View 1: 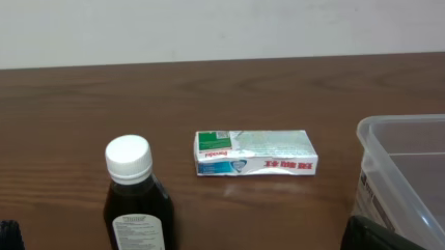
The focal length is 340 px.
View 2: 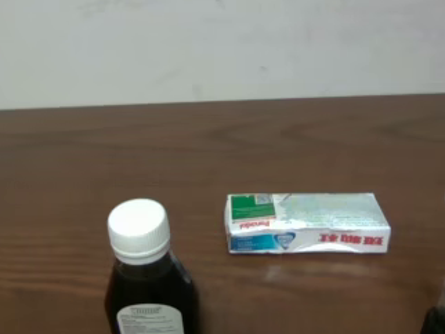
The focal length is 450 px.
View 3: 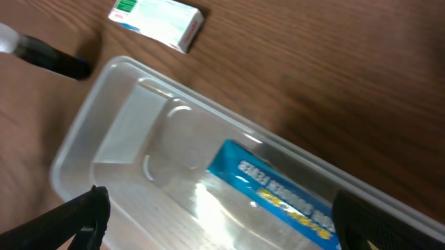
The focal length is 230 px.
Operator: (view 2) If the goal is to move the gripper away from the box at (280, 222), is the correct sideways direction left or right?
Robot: Left.
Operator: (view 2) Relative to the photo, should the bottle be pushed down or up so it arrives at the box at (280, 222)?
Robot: Up.
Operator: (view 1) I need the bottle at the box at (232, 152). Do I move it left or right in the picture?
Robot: Right.
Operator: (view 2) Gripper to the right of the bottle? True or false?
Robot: True.
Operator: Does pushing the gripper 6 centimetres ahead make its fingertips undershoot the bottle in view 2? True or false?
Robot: True.
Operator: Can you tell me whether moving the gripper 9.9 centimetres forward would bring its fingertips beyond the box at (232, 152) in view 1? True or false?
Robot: False.
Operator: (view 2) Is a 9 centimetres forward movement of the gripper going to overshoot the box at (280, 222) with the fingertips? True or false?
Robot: False.
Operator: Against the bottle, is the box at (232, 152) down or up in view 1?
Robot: Up.
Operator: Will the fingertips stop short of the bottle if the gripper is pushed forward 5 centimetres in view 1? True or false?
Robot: True.
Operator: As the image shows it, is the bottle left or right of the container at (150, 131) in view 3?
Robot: Left.
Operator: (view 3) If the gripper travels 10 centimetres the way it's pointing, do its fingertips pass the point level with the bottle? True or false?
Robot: False.
